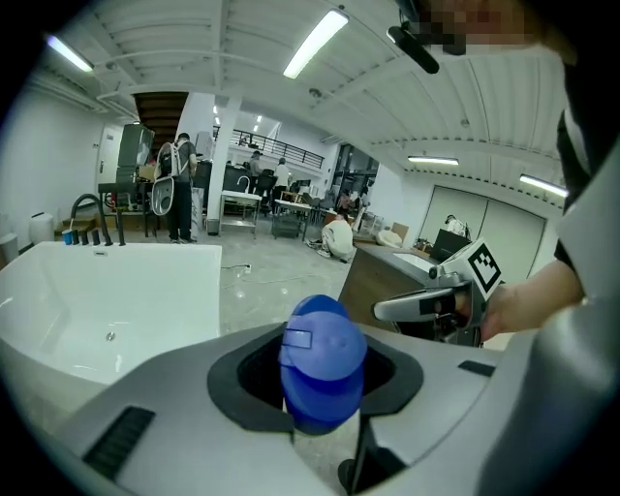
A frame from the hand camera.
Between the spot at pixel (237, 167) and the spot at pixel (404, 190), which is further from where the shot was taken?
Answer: The spot at pixel (404, 190).
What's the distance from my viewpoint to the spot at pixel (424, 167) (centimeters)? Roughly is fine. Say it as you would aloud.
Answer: Three hundred forty-three centimetres.
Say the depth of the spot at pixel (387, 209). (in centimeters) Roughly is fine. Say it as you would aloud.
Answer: Four hundred eighty-four centimetres.
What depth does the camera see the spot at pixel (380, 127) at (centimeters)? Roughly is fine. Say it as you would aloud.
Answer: Two hundred forty-four centimetres.
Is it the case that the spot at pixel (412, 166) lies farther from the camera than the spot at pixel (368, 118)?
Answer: Yes.
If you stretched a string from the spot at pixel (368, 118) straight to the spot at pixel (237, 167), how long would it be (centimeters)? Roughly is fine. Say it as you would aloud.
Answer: Two hundred eighty-five centimetres.
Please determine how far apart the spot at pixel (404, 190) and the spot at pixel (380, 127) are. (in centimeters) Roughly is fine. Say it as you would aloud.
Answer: Two hundred fifty-nine centimetres.
